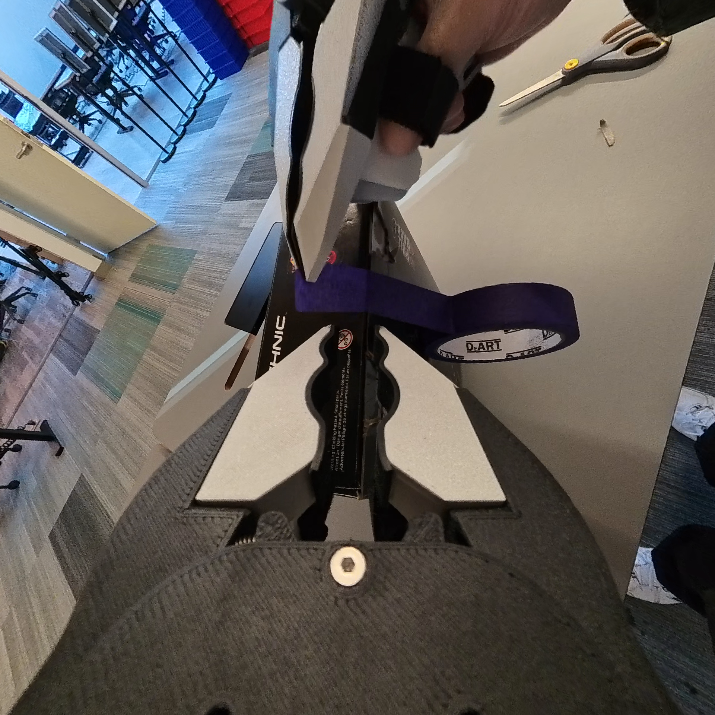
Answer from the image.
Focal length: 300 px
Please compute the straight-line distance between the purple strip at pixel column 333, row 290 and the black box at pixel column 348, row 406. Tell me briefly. Looks like 6.0 centimetres.
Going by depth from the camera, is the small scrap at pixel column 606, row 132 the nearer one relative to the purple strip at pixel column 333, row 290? No.
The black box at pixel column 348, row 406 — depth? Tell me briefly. Around 13.9 centimetres.
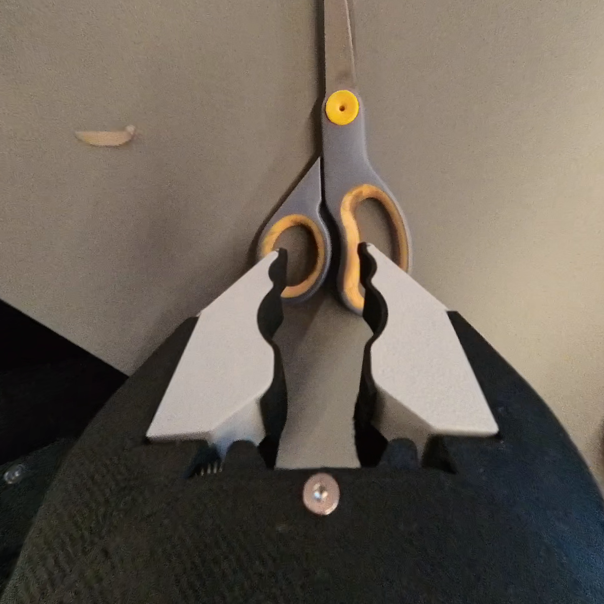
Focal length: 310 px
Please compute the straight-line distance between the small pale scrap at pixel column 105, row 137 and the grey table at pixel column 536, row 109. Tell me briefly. Looks like 23.6 centimetres.
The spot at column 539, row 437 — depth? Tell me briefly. Around 6.1 centimetres.
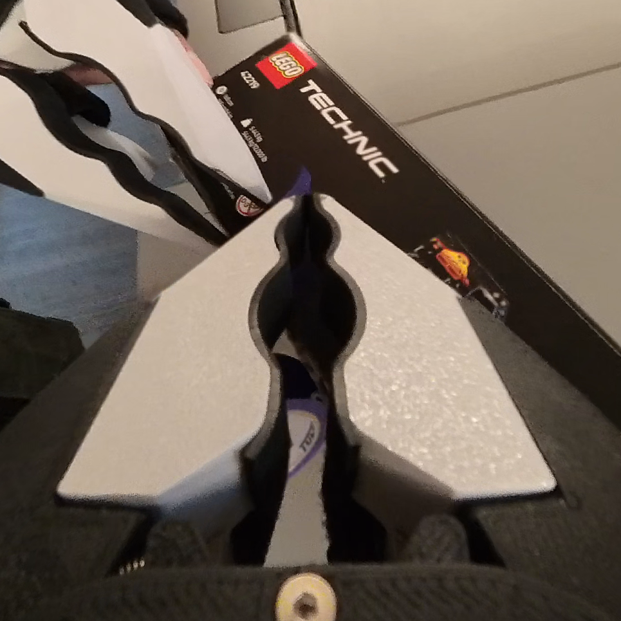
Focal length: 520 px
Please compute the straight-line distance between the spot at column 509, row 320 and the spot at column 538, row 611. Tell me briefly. Looks like 9.7 centimetres.
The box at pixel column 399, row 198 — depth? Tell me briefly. Around 16.4 centimetres.
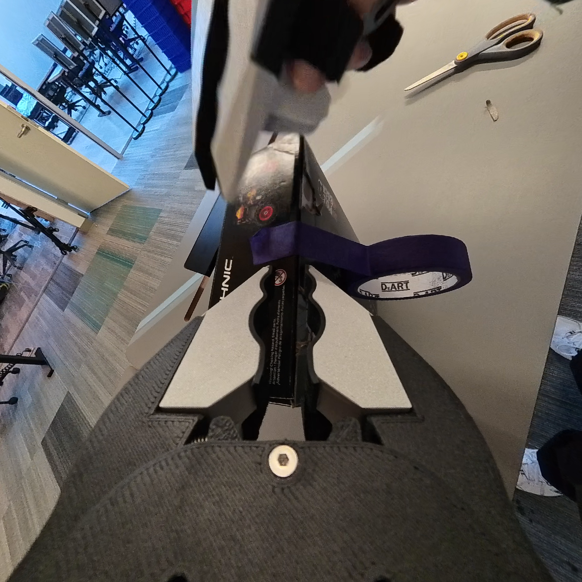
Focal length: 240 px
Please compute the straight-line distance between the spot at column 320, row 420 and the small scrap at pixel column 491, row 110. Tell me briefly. Looks like 55.4 centimetres.
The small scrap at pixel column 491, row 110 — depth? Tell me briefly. Around 39.4 centimetres.
